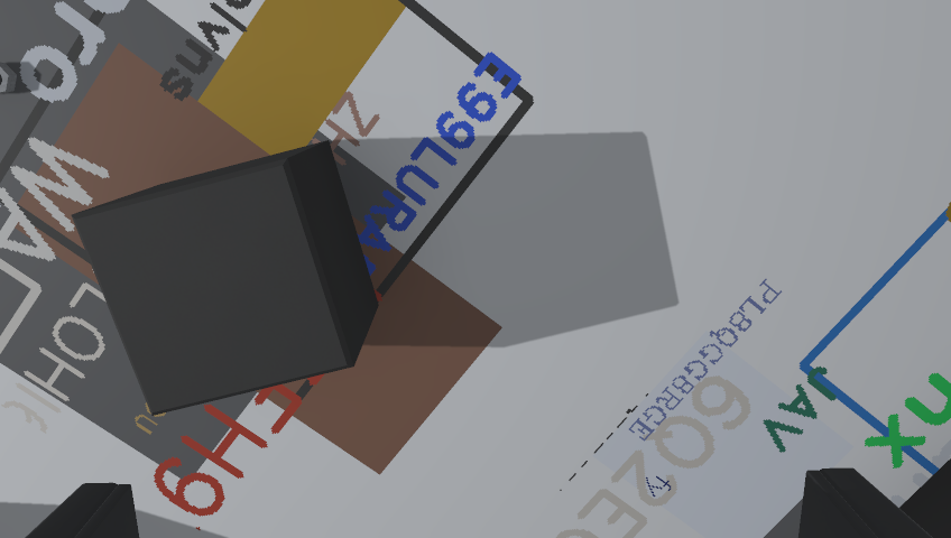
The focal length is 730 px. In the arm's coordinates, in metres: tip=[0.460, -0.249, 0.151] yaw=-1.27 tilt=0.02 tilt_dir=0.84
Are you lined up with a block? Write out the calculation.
Block: pixel (233, 277)
Where the gripper would land: (470, 270)
Gap right in the image ≈ -0.066 m
Gap up in the image ≈ 0.016 m
Image right, in the arm's axes = (cos(yaw), sin(yaw)) = (cos(-1.27), sin(-1.27)) = (0.296, -0.955)
Image up, in the arm's axes = (-sin(yaw), cos(yaw)) = (0.955, 0.296)
Move = gap right × image right + gap up × image up = -0.066 × (0.296, -0.955) + 0.016 × (0.955, 0.296) = (-0.004, 0.068) m
New position = tip + move = (0.460, -0.249) + (-0.004, 0.068) = (0.456, -0.181) m
Length of the move = √((-0.004)² + 0.068²) = 0.068 m
Lined up (within 0.02 m)? 0.068 ≥ 0.02, so no
